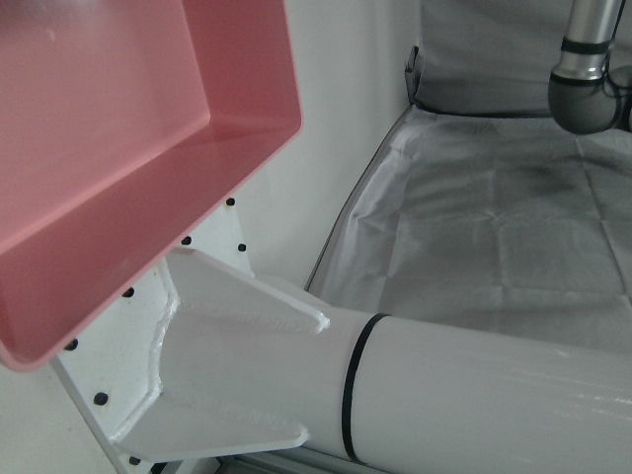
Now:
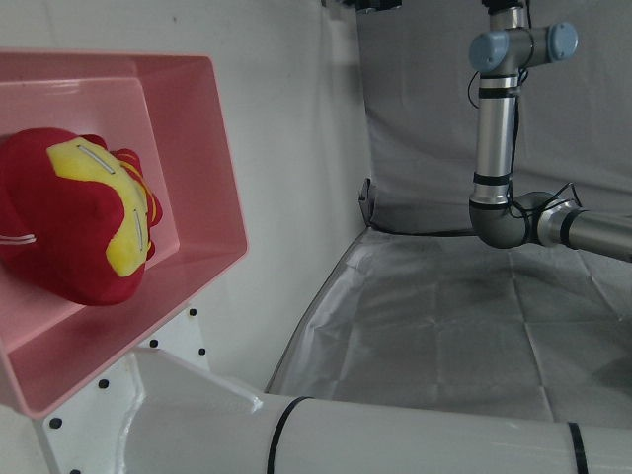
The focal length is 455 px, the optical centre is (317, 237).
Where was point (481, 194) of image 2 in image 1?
[568, 65]
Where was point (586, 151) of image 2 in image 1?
out of view
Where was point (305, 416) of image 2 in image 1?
[389, 341]
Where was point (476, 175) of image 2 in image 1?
[566, 41]
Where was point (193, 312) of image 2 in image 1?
[230, 202]
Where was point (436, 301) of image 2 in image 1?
[495, 192]
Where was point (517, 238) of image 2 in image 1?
[604, 122]
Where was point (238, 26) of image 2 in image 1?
out of view
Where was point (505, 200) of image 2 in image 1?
[597, 75]
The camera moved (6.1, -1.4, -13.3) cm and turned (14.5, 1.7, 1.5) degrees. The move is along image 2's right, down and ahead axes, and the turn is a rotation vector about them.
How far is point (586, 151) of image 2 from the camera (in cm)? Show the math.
In image 1: out of view, so can't triangulate
Depth ≈ 133.9 cm
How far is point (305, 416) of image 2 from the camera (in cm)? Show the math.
In image 1: (389, 341)
Lens distortion: small
With the camera's turn undone = (389, 341) rotated by (-14.5, -1.7, -1.5) degrees = (386, 470)
Parallax in x = 386 − 305 = 81 px
Pixels from centre = 386 − 317 = 69 px
Depth = (focal length × move right − pixels from centre × move ahead) / parallax = (455 × 6.1 − 69 × (-13.3)) / 81 = (2775.5 − (-917.7)) / 81 = 3693.2 / 81 = 45.6 cm
